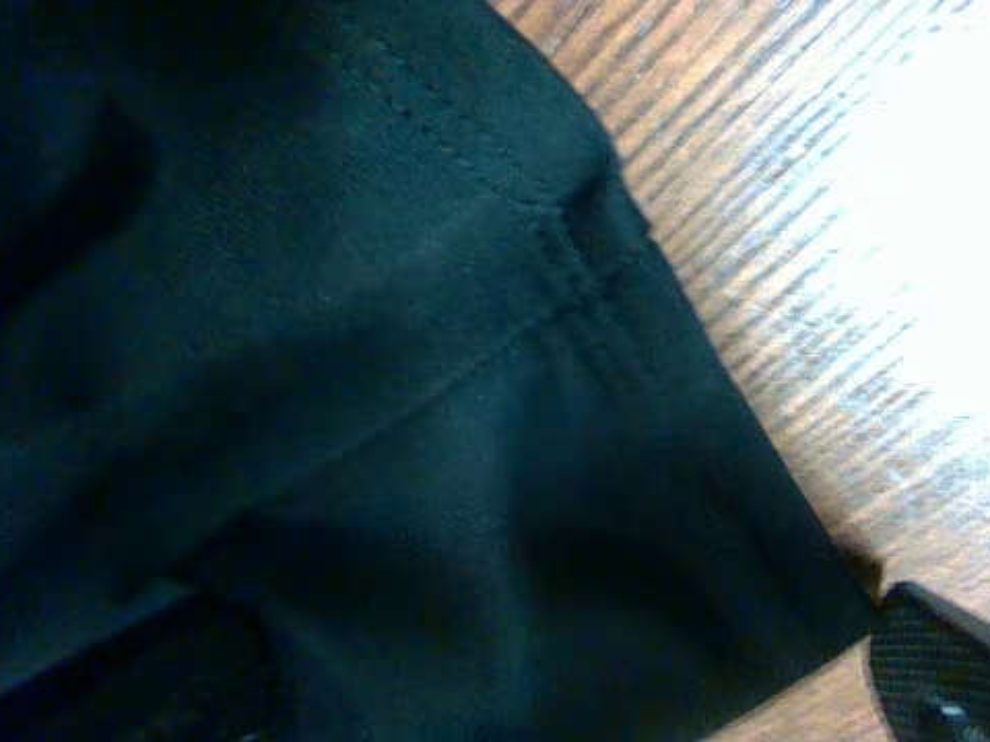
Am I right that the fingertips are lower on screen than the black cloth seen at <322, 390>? Yes.
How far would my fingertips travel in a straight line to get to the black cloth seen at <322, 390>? 4.6 cm.
